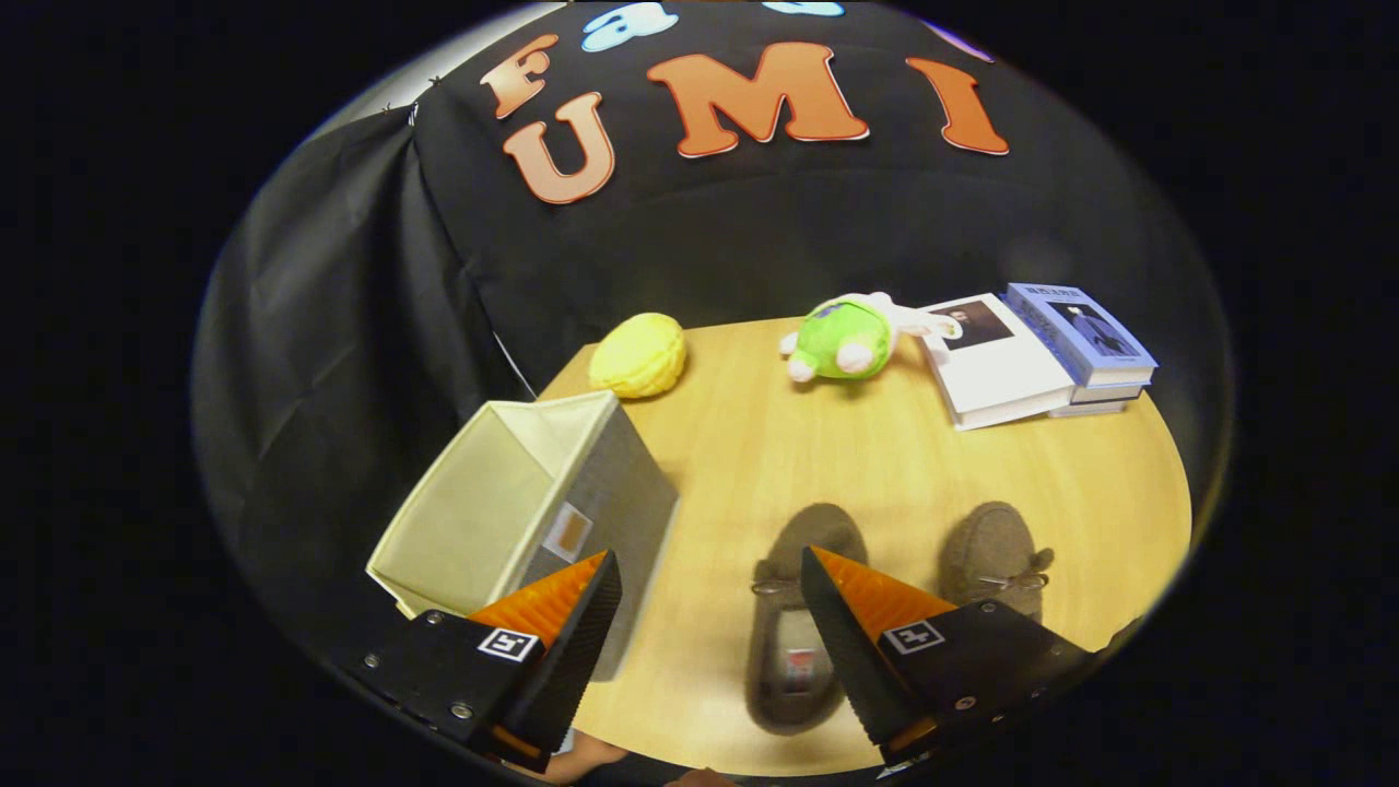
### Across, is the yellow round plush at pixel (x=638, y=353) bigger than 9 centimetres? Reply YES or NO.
YES

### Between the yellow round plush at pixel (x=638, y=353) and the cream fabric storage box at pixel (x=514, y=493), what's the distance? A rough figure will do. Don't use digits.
twenty-eight centimetres

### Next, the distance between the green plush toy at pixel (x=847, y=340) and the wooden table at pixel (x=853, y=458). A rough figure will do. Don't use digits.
fifteen centimetres

